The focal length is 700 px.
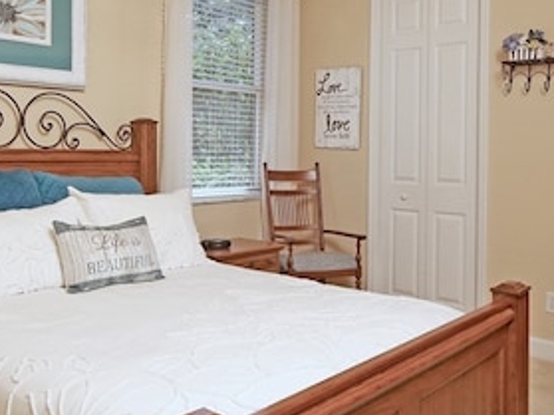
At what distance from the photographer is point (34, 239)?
2672 millimetres

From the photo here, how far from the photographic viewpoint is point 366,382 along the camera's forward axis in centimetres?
160

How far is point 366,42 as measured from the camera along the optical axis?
483 centimetres

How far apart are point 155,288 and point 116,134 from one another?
1.56 meters

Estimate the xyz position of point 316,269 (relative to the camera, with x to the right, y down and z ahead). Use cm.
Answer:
(23, 38, 422)

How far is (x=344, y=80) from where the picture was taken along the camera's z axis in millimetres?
4944

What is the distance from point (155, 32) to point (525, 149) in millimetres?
2214

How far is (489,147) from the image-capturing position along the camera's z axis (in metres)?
4.27

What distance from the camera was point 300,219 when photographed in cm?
473

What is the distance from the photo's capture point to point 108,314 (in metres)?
2.21

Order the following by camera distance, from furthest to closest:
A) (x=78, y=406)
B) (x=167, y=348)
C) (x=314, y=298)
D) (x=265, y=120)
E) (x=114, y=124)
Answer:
(x=265, y=120), (x=114, y=124), (x=314, y=298), (x=167, y=348), (x=78, y=406)

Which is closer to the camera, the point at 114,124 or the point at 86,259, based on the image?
the point at 86,259

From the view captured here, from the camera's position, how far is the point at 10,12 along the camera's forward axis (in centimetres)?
344

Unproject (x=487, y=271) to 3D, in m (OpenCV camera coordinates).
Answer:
(1.26, 0.39, 4.29)

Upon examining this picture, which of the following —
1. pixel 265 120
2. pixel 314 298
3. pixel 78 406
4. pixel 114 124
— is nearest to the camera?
pixel 78 406

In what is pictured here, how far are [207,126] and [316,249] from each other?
108 cm

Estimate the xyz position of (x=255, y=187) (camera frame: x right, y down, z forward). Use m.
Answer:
(-0.15, -0.13, 4.89)

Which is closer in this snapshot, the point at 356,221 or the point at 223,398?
the point at 223,398

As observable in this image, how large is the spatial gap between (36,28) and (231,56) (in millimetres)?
1461

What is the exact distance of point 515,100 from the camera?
164 inches

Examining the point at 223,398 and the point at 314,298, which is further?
the point at 314,298

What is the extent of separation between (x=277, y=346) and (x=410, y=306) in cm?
69

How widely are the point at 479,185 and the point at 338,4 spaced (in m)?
1.62
